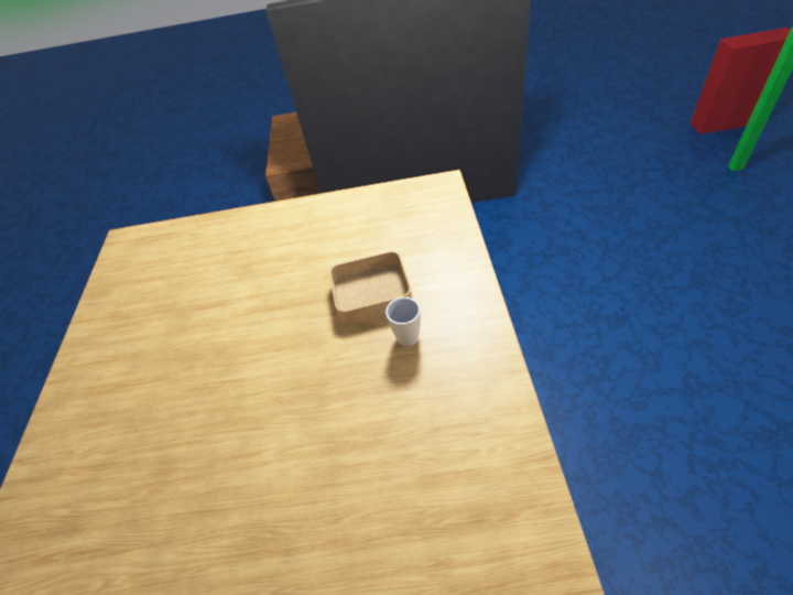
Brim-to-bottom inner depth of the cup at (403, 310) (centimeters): 7 centimetres
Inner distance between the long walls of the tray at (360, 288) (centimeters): 11 centimetres
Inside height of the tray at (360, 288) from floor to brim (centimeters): 3 centimetres
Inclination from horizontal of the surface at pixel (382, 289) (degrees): 0°
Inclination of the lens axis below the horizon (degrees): 49°
